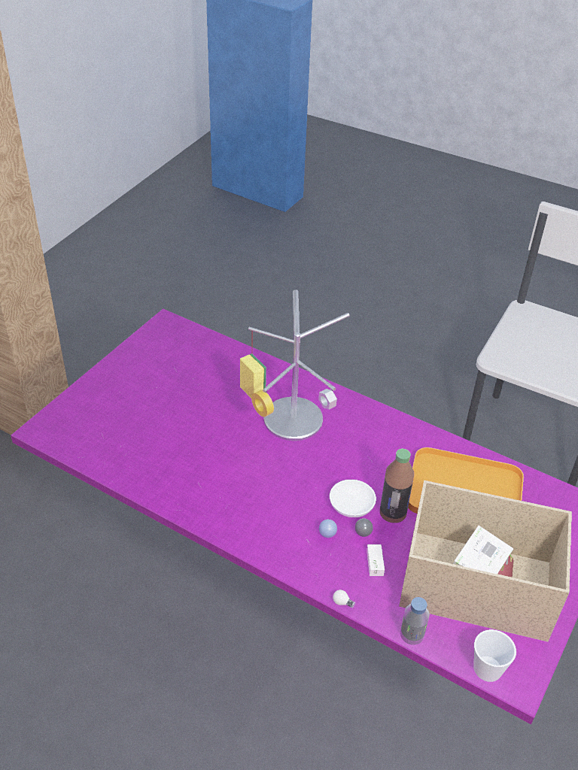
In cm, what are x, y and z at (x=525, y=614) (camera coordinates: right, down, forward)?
(46.0, 44.6, 172.1)

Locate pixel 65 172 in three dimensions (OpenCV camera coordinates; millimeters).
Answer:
(-1001, -951, 3962)

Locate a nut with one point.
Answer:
[327, 398]

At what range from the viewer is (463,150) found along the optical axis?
478.7cm

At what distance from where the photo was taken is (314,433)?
2152 millimetres

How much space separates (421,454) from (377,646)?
787mm

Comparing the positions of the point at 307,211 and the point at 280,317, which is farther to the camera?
the point at 307,211

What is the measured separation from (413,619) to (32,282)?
5.599 feet

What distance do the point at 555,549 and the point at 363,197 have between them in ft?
9.606

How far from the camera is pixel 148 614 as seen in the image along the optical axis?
2671 millimetres

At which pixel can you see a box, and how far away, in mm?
(484, 552), 1783 mm

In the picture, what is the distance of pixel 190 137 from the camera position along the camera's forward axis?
479.5cm

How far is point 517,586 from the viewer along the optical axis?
1.670 meters

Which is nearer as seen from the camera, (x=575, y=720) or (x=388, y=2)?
(x=575, y=720)

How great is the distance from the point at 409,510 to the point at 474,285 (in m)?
2.163

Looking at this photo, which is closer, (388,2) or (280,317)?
(280,317)

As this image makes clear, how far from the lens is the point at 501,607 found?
1.724 meters

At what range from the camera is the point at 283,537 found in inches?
75.94

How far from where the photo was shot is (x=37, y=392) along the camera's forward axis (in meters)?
3.034
